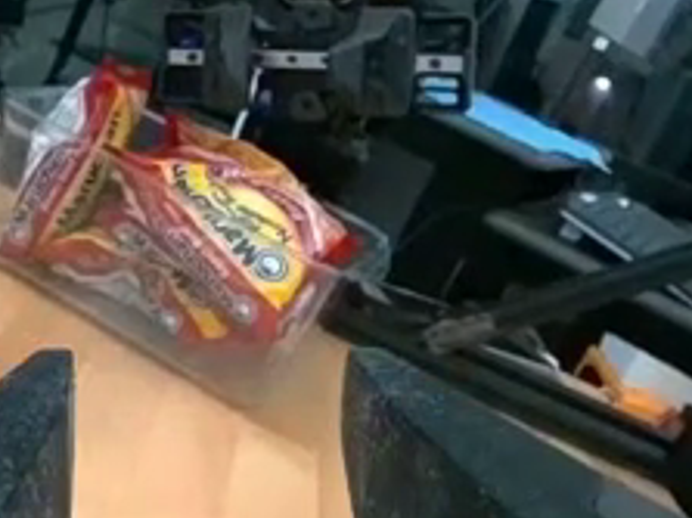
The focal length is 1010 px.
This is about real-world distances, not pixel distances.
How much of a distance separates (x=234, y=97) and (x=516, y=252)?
666mm

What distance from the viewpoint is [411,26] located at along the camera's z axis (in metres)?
0.577

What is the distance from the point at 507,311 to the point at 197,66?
1.030ft

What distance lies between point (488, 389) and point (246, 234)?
0.970ft

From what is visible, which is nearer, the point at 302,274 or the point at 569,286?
the point at 302,274

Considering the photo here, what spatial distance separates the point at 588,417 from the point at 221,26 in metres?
0.427

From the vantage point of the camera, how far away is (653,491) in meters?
0.806

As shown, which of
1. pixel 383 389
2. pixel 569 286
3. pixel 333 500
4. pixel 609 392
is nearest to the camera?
pixel 383 389

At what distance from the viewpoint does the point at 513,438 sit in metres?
0.087

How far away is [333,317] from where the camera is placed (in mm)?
788

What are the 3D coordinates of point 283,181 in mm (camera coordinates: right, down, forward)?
(-39, -47, 610)

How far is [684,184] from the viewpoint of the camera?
12.532 feet

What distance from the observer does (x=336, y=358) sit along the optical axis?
74.2cm

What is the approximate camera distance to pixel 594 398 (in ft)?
2.862

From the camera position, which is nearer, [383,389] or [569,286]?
[383,389]

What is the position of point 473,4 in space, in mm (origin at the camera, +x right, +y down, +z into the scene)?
(77, -163, 670)

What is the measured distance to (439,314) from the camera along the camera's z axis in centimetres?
80.6

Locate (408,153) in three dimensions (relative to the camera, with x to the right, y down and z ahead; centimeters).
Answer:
(6.6, -12.5, 122.9)

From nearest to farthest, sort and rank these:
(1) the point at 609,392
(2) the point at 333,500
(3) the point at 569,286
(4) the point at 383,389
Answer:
(4) the point at 383,389
(2) the point at 333,500
(3) the point at 569,286
(1) the point at 609,392

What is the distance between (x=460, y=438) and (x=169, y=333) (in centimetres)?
51.8

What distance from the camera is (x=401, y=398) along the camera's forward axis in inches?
3.74

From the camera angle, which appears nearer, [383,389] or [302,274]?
[383,389]

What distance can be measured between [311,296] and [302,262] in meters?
0.024
